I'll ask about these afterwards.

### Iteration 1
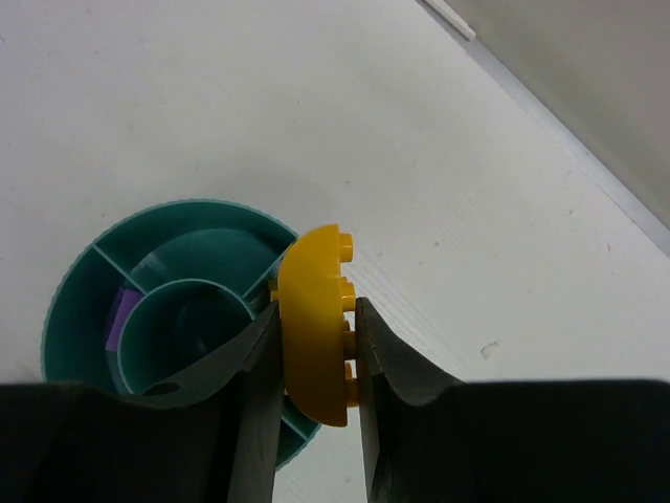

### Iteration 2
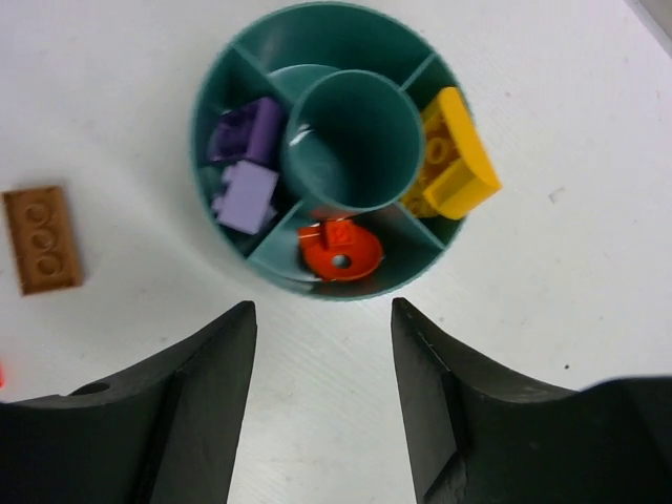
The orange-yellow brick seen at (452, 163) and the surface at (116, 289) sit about 22.2 cm from each other.
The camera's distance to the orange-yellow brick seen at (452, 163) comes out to 20.1 cm.
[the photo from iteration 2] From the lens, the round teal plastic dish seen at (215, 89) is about 21.2 cm away.
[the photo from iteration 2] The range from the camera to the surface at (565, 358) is 35.5 cm.
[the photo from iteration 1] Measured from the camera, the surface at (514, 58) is 36.9 cm away.
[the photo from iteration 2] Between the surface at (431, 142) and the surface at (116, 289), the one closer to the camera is the surface at (431, 142).
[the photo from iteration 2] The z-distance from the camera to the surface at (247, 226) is 19.9 cm.
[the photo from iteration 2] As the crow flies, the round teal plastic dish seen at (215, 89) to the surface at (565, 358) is 34.3 cm.
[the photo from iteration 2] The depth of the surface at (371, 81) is 18.8 cm.
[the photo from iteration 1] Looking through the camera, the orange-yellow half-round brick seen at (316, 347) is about 13.2 cm away.
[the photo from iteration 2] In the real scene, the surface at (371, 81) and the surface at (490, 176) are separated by 7.2 cm, point to point.
